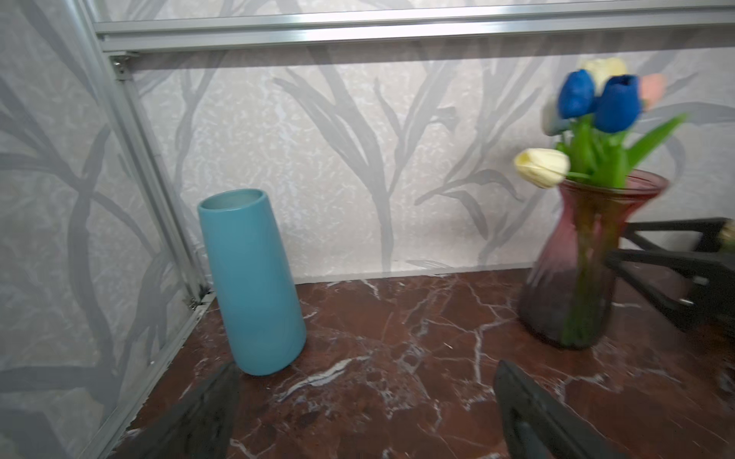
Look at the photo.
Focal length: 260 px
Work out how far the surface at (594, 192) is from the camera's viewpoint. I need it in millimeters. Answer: 270 mm
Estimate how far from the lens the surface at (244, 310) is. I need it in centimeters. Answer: 29.4 cm
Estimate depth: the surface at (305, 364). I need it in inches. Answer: 13.8 in
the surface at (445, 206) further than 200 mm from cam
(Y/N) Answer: Y
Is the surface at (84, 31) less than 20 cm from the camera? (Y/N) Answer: N
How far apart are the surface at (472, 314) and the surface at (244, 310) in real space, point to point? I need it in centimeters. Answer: 33.7 cm
